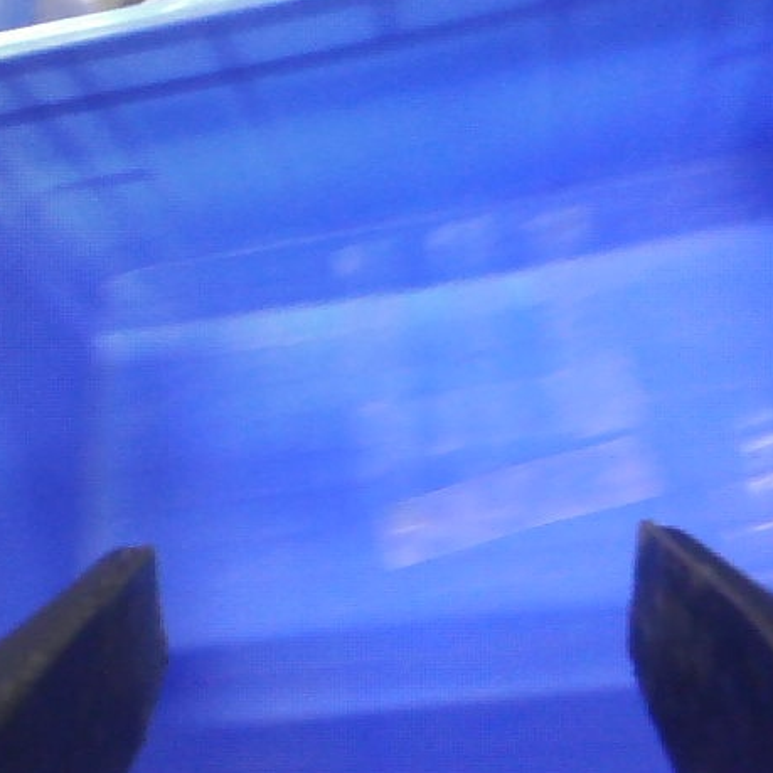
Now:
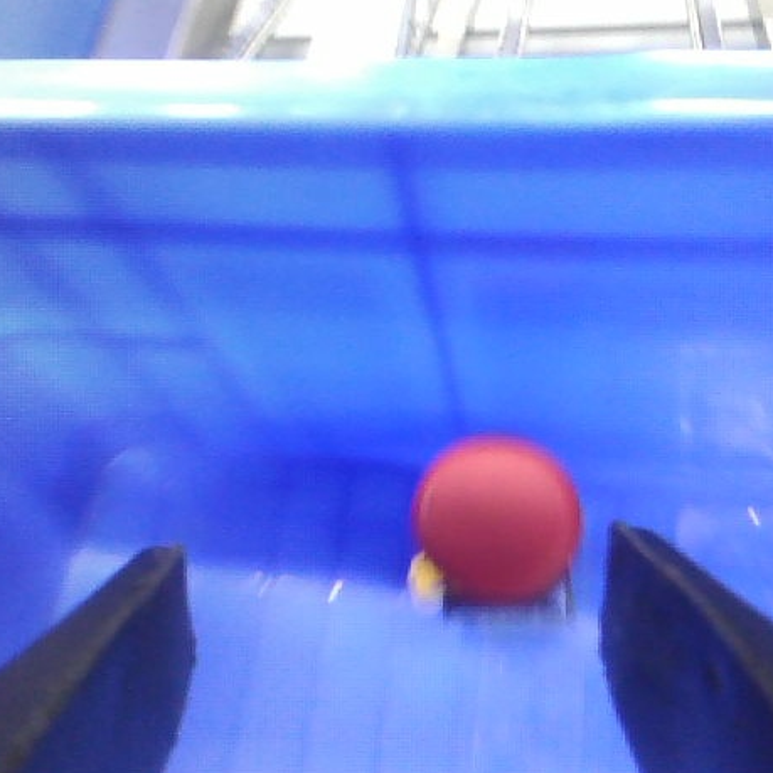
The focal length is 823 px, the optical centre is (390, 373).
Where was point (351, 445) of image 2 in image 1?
[249, 233]
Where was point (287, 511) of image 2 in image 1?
[222, 284]
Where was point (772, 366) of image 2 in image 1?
[425, 113]
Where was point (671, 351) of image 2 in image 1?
[376, 115]
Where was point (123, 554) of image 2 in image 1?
[132, 329]
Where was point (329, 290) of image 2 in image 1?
[204, 115]
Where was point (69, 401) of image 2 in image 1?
[82, 237]
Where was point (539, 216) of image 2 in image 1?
[281, 48]
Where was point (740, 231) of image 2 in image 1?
[365, 38]
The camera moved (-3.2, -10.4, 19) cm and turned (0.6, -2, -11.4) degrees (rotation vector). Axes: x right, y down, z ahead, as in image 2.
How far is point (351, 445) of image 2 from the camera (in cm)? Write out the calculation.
Match in image 1: (249, 233)
Lens distortion: small
With the camera's turn undone = (249, 233) rotated by (-0.6, 2, 11.4) degrees = (308, 220)
Parallax in y = 220 − 445 = -225 px
Pixels from centre = 220 − 373 = -153 px
Depth = (focal length × move down − pixels from centre × move ahead) / parallax = (823 × (-10.4) − (-153) × 19) / (-225) = (-8559.2 − (-2907)) / (-225) = -5652.2 / (-225) = 25.1 cm
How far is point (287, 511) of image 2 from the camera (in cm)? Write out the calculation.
Match in image 1: (222, 284)
Lens distortion: small
With the camera's turn undone = (222, 284) rotated by (-0.6, 2, 11.4) degrees = (272, 265)
Parallax in y = 265 − 511 = -246 px
Pixels from centre = 265 − 373 = -108 px
Depth = (focal length × move down − pixels from centre × move ahead) / parallax = (823 × (-10.4) − (-108) × 19) / (-246) = (-8559.2 − (-2052)) / (-246) = -6507.2 / (-246) = 26.5 cm
